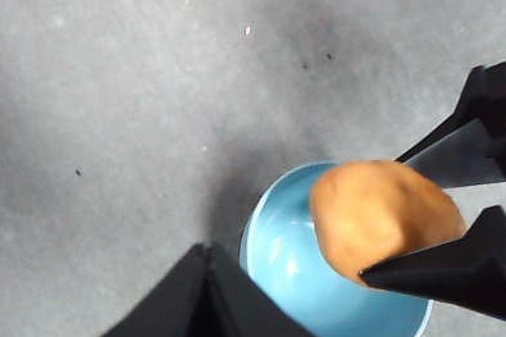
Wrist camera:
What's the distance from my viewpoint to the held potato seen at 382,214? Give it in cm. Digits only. 26.8
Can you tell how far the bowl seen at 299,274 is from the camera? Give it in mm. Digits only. 382
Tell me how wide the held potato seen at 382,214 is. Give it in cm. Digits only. 6.2
